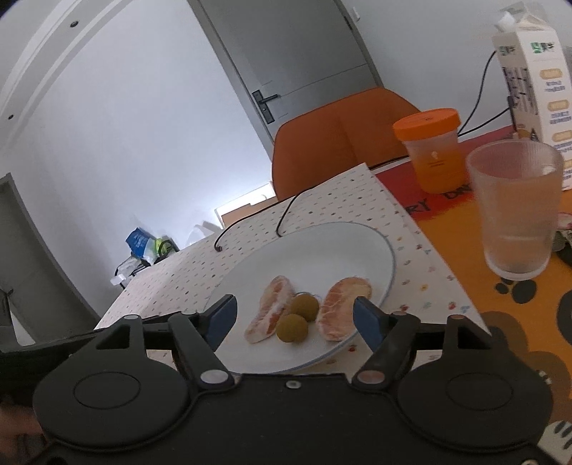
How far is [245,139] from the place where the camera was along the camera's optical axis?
1653mm

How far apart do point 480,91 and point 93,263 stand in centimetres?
310.8

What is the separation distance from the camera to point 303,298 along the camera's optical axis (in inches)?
9.45

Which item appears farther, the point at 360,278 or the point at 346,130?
the point at 346,130

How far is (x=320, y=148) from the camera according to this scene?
72.0 centimetres

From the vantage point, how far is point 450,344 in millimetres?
65

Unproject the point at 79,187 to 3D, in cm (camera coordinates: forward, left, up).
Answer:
(177.4, 190.2, 44.4)

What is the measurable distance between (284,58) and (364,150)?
1.142 meters

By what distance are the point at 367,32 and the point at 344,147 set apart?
1.084 meters

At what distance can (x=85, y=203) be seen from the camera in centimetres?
184.3

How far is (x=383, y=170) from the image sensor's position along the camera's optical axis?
1.681ft

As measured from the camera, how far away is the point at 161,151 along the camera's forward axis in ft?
5.535

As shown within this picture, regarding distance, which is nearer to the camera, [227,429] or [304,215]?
[227,429]

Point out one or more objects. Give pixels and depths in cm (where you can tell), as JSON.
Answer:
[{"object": "frosted glass", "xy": [515, 207]}, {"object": "white plate", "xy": [322, 247], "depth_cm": 31.4}, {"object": "milk carton", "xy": [533, 72]}, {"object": "orange-lidded jar", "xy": [433, 150], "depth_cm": 30.6}]

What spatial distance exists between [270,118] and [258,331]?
159.2 centimetres

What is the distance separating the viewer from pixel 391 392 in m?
0.051

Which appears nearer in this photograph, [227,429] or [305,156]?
[227,429]

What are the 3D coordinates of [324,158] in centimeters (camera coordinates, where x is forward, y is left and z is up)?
(72.1, -8.6, 21.9)
